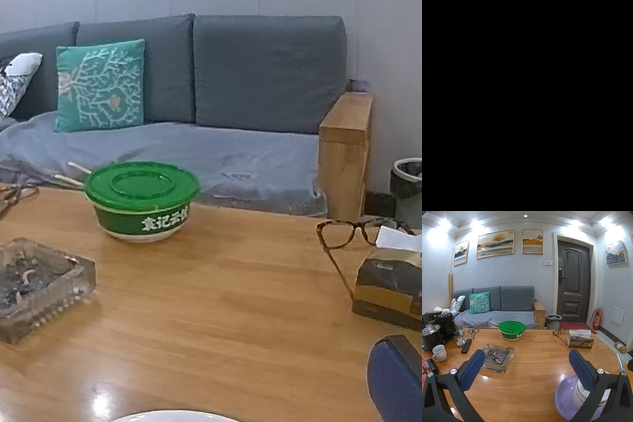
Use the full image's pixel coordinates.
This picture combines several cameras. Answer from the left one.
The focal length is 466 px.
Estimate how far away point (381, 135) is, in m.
1.705
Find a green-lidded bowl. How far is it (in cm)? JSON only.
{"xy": [143, 199], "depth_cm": 65.8}
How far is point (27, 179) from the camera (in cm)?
151.6
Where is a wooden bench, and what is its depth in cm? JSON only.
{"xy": [236, 317], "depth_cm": 50.1}
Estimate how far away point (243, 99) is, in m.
1.739
